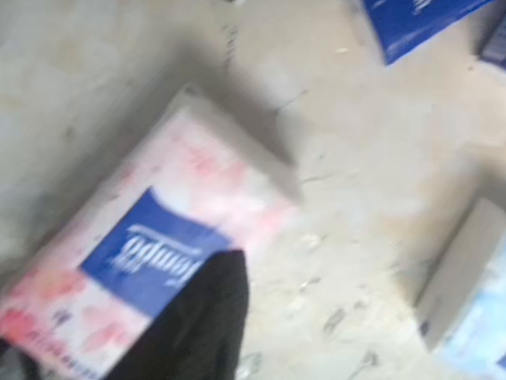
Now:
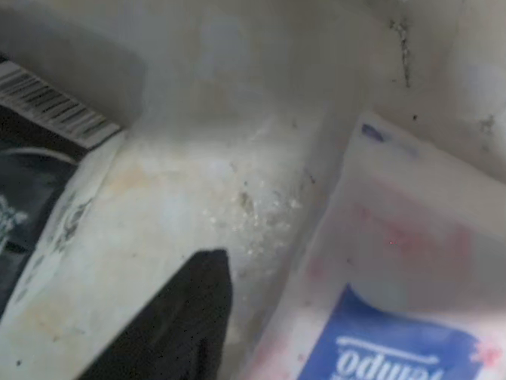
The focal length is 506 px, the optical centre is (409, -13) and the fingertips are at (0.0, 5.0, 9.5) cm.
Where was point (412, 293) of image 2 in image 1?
[195, 200]
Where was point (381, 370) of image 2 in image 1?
[156, 255]
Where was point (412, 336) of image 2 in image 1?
[186, 231]
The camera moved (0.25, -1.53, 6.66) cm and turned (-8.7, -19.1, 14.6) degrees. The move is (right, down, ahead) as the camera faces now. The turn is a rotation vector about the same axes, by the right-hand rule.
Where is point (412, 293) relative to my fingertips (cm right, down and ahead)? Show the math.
In image 1: (195, 200)
Lens distortion: small
Corrected for the turn = (195, 200) rotated by (8.7, 19.1, -14.6) degrees = (423, 126)
Disparity in y = 126 - 293 = -167 px
Pixels from centre = 126 - (-13) = 139 px
Depth = (focal length * move down - pixels from centre * move ahead) / disparity = (506 * (-1.53) - 139 * 6.66) / (-167) = (-774.18 - 925.74) / (-167) = -1699.92 / (-167) = 10.2 cm
Right of the camera ≈ 0.1 cm
Down from the camera ≈ 5.8 cm
Offset = (right, down, depth) - fingertips = (0.1, 5.8, 10.2) - (0.0, 5.0, 9.5) = (0.1, 0.8, 0.7) cm
Would the fingertips close on that exact spot? yes
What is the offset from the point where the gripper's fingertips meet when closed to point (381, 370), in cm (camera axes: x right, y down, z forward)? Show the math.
In image 1: (156, 255)
Lens distortion: small
Corrected for the turn = (156, 255) rotated by (8.7, 19.1, -14.6) degrees = (405, 174)
Disparity in y = 174 - 370 = -196 px
Pixels from centre = 174 - (-13) = 187 px
Depth = (focal length * move down - pixels from centre * move ahead) / disparity = (506 * (-1.53) - 187 * 6.66) / (-196) = (-774.18 - 1245.42) / (-196) = -2019.6 / (-196) = 10.3 cm
Right of the camera ≈ -0.6 cm
Down from the camera ≈ 7.3 cm
Offset = (right, down, depth) - fingertips = (-0.6, 7.3, 10.3) - (0.0, 5.0, 9.5) = (-0.6, 2.3, 0.8) cm
Would the fingertips close on that exact spot? no
